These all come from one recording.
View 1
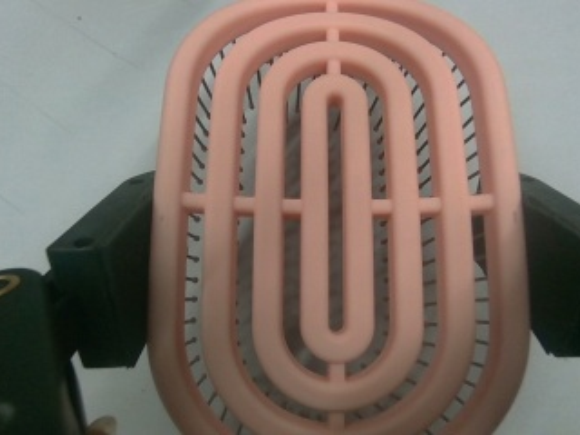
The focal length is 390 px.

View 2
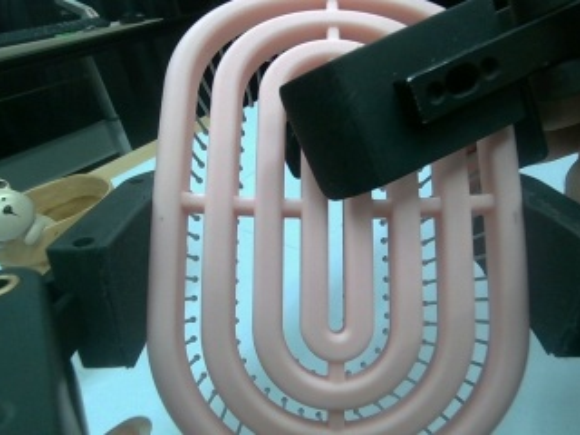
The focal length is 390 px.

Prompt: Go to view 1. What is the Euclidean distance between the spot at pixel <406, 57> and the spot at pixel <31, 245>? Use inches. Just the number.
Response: 5

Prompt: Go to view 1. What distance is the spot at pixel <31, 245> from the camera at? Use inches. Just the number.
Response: 5

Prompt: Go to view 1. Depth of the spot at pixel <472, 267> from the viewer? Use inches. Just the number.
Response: 3

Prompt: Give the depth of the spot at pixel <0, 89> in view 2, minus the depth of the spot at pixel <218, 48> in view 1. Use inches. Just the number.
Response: 55

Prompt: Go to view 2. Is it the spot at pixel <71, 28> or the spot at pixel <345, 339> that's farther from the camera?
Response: spot at pixel <71, 28>

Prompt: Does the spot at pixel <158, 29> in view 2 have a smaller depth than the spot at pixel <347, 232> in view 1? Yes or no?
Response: no

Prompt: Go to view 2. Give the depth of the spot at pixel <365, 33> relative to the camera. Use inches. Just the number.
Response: 3

